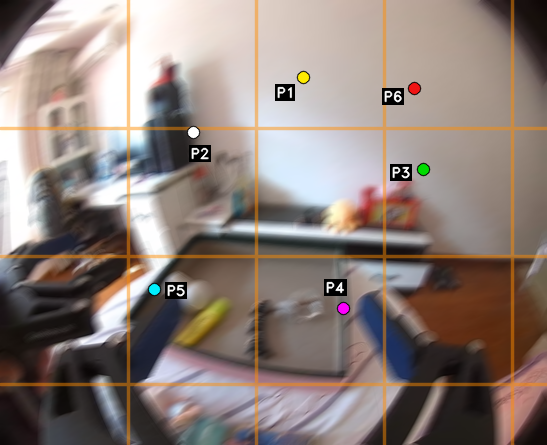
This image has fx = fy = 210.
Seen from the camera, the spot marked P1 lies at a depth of 100.7 centimetres.
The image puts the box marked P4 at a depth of 24.3 centimetres.
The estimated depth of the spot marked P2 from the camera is 131.4 centimetres.
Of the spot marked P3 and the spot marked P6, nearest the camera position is the spot marked P6.
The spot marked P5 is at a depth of 28.3 centimetres.
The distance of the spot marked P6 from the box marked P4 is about 144.2 centimetres.
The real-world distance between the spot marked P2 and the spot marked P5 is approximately 136.6 centimetres.
